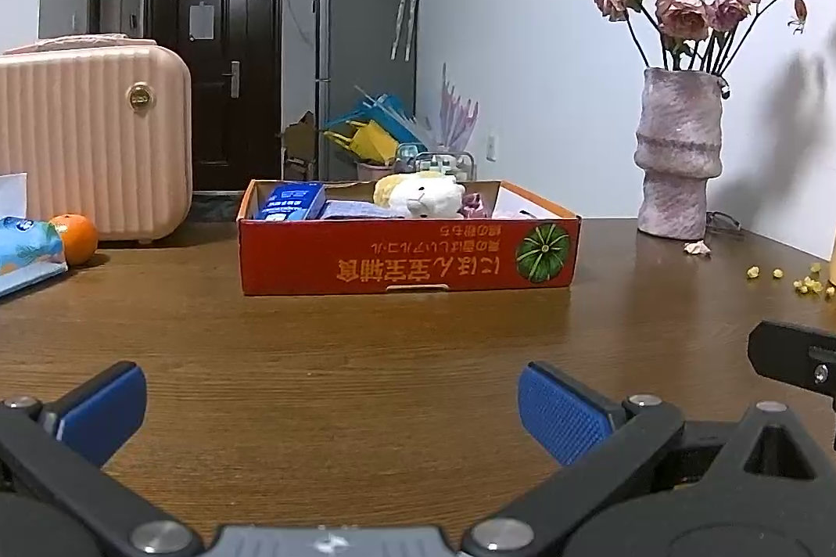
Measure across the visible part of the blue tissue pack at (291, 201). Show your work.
True size ≈ 6.3 cm
Edge pixels: (262, 203), (324, 199)
Size in the image = sqrt((324 - 262)^2 + (203 - 199)^2) = 62 px
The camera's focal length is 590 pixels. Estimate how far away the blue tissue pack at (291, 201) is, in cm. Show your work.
Depth = focal length * true size / size in the image = 590 * 6.3 / 62 = 60.0 cm
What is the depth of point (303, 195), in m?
0.580
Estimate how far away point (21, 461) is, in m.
0.071
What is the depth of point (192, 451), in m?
0.293
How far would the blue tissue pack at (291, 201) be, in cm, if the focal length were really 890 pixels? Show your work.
Depth = focal length * true size / size in the image = 890 * 6.3 / 62 = 90.4 cm
